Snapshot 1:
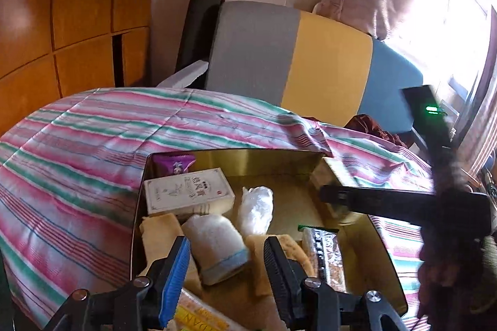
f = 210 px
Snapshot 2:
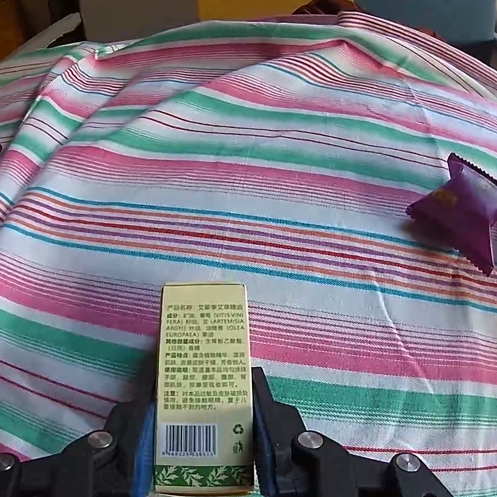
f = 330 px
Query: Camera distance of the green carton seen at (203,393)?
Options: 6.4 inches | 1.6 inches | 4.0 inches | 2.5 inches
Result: 4.0 inches
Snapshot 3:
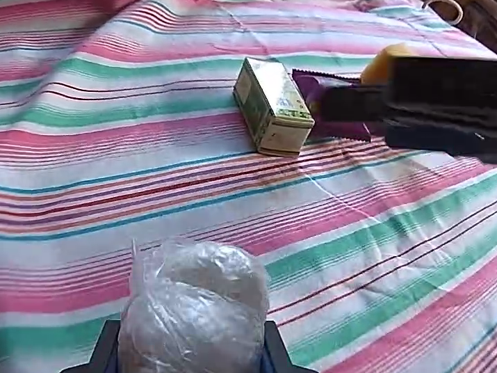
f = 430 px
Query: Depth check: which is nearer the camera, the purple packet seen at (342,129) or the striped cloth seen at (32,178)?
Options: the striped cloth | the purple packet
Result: the striped cloth
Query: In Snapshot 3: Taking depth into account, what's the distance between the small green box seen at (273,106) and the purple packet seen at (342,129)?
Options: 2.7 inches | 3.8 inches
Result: 2.7 inches
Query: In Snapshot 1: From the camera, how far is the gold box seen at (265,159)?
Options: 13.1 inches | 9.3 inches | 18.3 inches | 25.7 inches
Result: 13.1 inches
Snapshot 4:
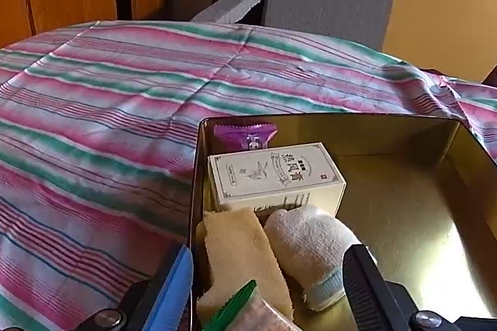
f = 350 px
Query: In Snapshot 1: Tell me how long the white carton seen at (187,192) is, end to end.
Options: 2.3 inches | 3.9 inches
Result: 3.9 inches
